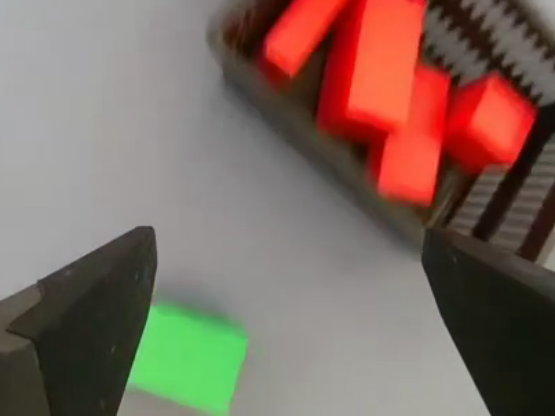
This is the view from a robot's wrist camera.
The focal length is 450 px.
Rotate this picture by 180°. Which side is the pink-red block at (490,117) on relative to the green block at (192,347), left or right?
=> Left
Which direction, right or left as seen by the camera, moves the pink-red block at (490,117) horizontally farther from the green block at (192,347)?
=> Right
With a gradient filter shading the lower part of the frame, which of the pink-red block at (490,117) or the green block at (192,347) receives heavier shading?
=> The green block
